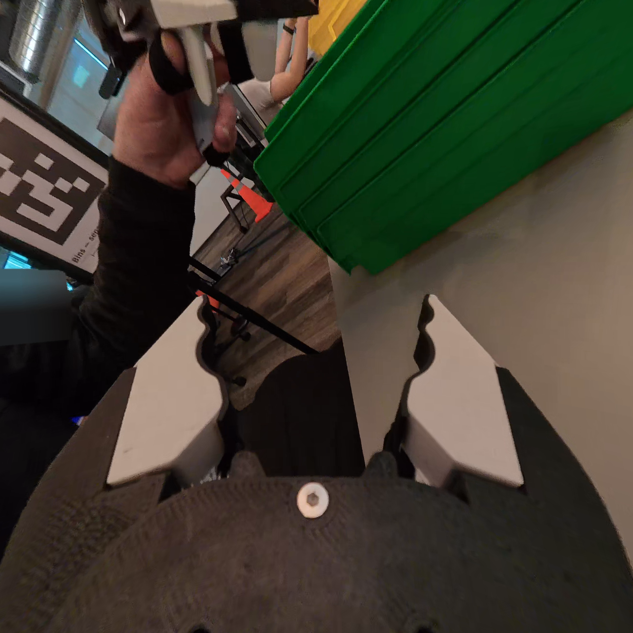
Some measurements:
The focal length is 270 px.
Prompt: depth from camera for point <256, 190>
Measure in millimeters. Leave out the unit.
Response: 3641

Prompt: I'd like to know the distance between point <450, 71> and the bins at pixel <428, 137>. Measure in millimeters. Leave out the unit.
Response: 40

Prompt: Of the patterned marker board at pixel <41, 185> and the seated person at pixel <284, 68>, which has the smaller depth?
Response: patterned marker board

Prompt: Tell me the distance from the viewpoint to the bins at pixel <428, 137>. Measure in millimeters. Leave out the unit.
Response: 216

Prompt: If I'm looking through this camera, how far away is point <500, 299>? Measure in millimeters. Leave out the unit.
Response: 211

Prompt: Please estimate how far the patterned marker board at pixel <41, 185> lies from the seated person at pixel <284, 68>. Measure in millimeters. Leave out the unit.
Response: 1597

